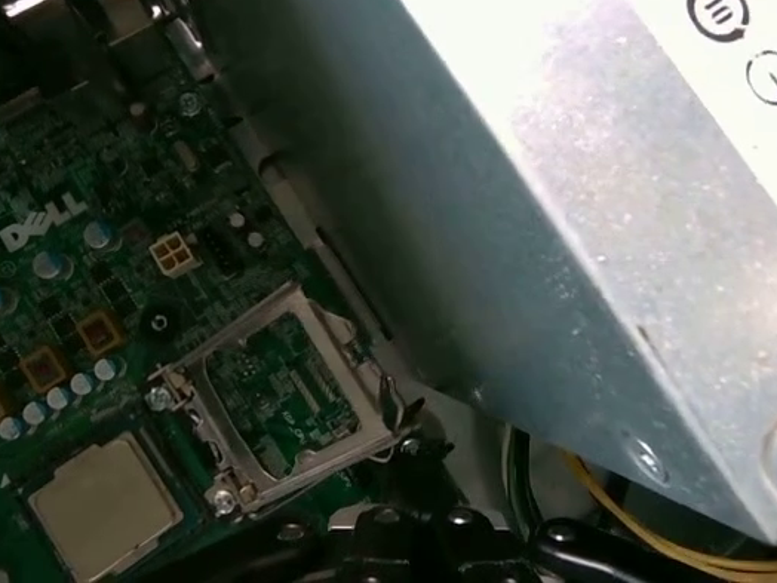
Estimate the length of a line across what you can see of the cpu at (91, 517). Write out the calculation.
Real span ≈ 3.4 cm
Endpoints: (53, 542), (159, 475)
Span in the image = √((159 - 53)² + (542 - 475)²) = 125 px
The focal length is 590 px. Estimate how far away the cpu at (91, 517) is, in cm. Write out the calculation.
Depth = focal length × real span / span in the image = 590 × 3.4 / 125 = 16.0 cm
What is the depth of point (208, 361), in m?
0.18
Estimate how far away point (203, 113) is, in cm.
19.2
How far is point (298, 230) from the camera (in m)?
0.20
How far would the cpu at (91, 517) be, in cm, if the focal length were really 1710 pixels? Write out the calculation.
Depth = focal length × real span / span in the image = 1710 × 3.4 / 125 = 46.5 cm
